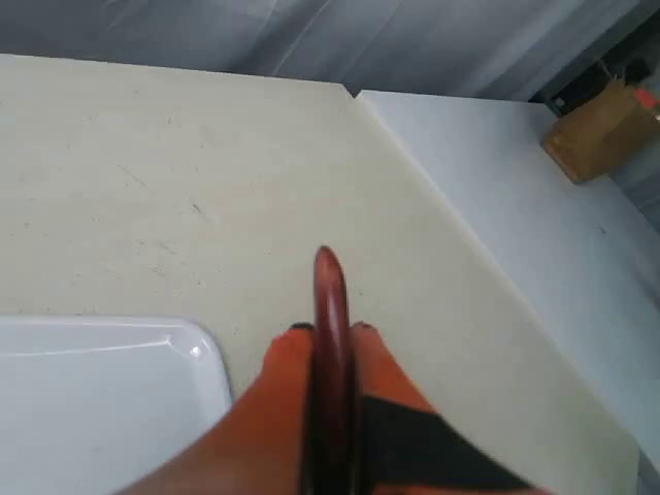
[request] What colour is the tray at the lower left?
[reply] The tray is white.
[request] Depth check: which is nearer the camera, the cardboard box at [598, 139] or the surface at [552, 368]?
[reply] When the cardboard box at [598, 139] and the surface at [552, 368] are compared by distance to the camera, the closer is the surface at [552, 368].
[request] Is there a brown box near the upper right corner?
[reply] Yes, there is.
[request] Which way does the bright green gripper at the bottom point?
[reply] It's orange and black, not green; it points up the photo.
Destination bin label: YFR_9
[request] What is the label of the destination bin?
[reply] The destination bin is labelled YFR_9.
